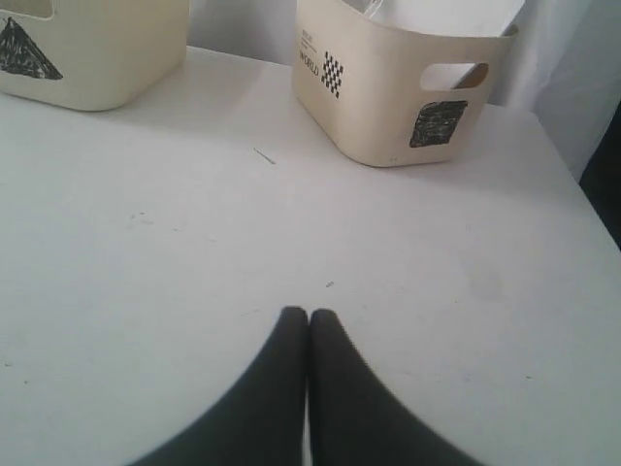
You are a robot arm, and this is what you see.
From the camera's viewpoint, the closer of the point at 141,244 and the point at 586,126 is the point at 141,244.
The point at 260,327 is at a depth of 13 in.
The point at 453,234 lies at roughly 17 in from the camera.
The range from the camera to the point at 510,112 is 28 in.
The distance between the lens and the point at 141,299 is 13 in.
